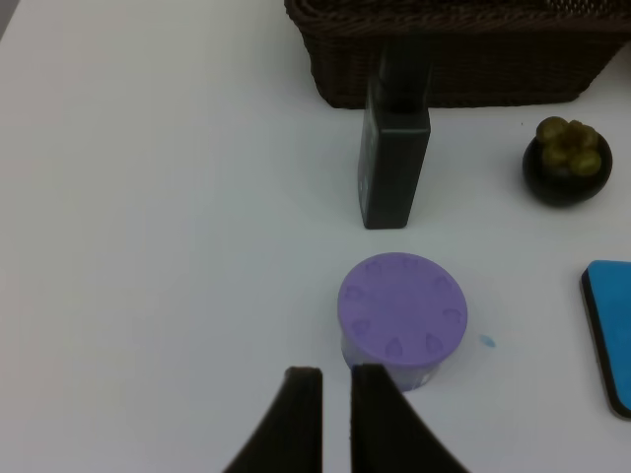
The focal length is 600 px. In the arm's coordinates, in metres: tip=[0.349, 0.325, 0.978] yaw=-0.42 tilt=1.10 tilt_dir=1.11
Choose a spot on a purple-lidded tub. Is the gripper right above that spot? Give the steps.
Purple-lidded tub: pixel (401, 305)
Going straight down, the gripper lands: below the image
Offset right in the image ≈ 0.059 m
Offset up in the image ≈ 0.139 m
Image right, in the arm's axes = (cos(yaw), sin(yaw)) = (cos(-0.42), sin(-0.42)) = (0.913, -0.408)
Image up, in the arm's axes = (-sin(yaw), cos(yaw)) = (0.408, 0.913)
Move = offset right · image right + offset up · image up = 0.059 · (0.913, -0.408) + 0.139 · (0.408, 0.913) = (0.111, 0.103) m
New position = tip + move = (0.349, 0.325) + (0.111, 0.103) = (0.460, 0.428) m
Length of the move = √(0.111² + 0.103²) = 0.151 m
Lined up (within 0.02 m)? 0.151 ≥ 0.02, so no
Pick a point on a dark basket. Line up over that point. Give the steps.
Dark basket: pixel (503, 51)
Going straight down, the gripper lands: below the image
Offset right in the image ≈ 0.151 m
Offset up in the image ≈ 0.350 m
Image right, in the arm's axes = (cos(yaw), sin(yaw)) = (cos(-0.42), sin(-0.42)) = (0.913, -0.408)
Image up, in the arm's axes = (-sin(yaw), cos(yaw)) = (0.408, 0.913)
Move = offset right · image right + offset up · image up = 0.151 · (0.913, -0.408) + 0.350 · (0.408, 0.913) = (0.281, 0.258) m
New position = tip + move = (0.349, 0.325) + (0.281, 0.258) = (0.630, 0.583) m
Length of the move = √(0.281² + 0.258²) = 0.381 m
Lined up before the move (within 0.02 m)? 0.381 ≥ 0.02, so no
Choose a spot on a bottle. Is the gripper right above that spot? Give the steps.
Bottle: pixel (395, 138)
Going straight down, the gripper lands: below the image
Offset right in the image ≈ 0.056 m
Offset up in the image ≈ 0.229 m
Image right, in the arm's axes = (cos(yaw), sin(yaw)) = (cos(-0.42), sin(-0.42)) = (0.913, -0.408)
Image up, in the arm's axes = (-sin(yaw), cos(yaw)) = (0.408, 0.913)
Move = offset right · image right + offset up · image up = 0.056 · (0.913, -0.408) + 0.229 · (0.408, 0.913) = (0.145, 0.186) m
New position = tip + move = (0.349, 0.325) + (0.145, 0.186) = (0.494, 0.511) m
Length of the move = √(0.145² + 0.186²) = 0.236 m
Lined up (within 0.02 m)? 0.236 ≥ 0.02, so no
